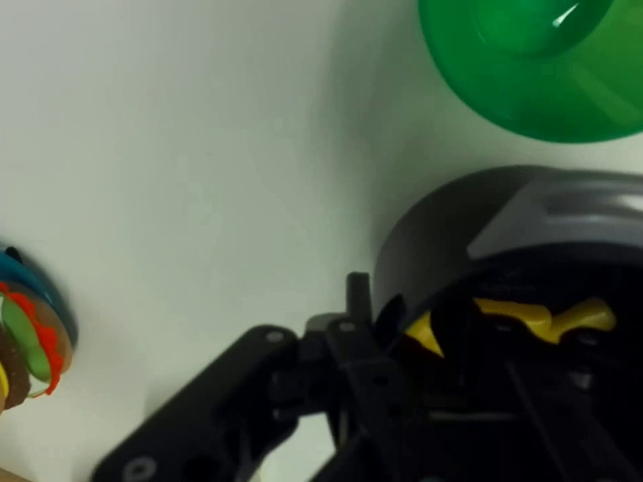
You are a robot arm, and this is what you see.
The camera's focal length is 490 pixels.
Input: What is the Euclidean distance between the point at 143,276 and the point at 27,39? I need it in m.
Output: 0.130 m
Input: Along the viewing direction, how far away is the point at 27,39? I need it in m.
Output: 0.230 m
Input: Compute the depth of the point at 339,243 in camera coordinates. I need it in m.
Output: 0.236 m
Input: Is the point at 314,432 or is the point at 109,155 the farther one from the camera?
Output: the point at 314,432
